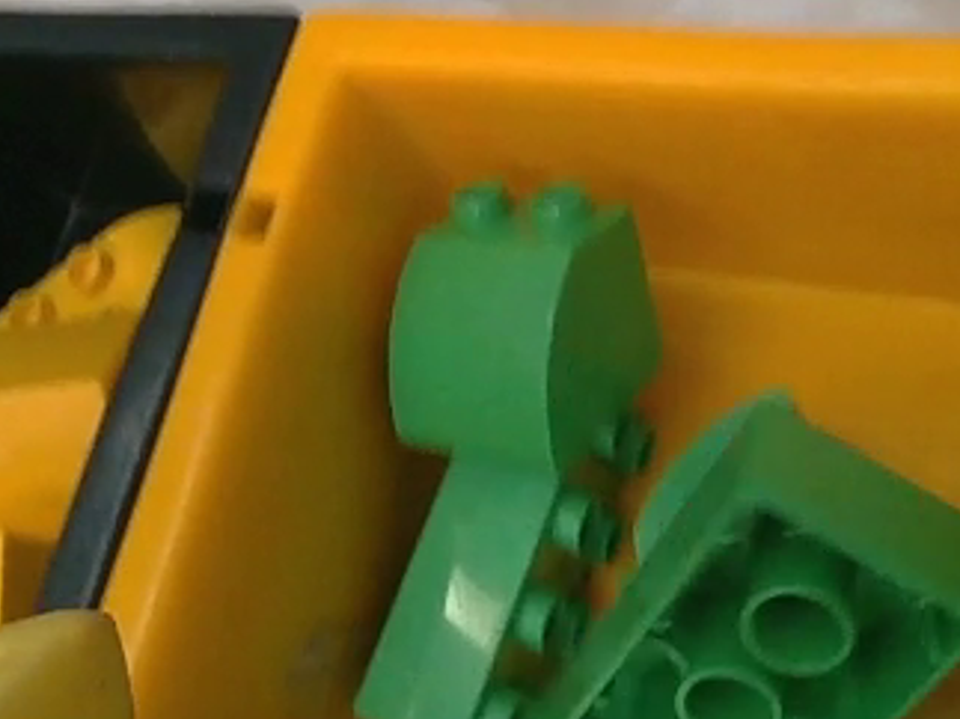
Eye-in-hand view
Operator: How far to the left or right of where the gripper is pointing is the green lego at (803, 601), in millimetres?
Robot: right by 32
Operator: How far to the left or right of where the gripper is pointing is the orange-yellow bin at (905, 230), in millimetres?
Robot: right by 58
Operator: Moving forward 100 millimeters along where it's aimed, does the hand stay short of the green lego at (803, 601)?
Robot: No.
Operator: Along the gripper's pointing direction, would the orange-yellow bin lie beyond a 62 millimeters advance?
Robot: Yes.
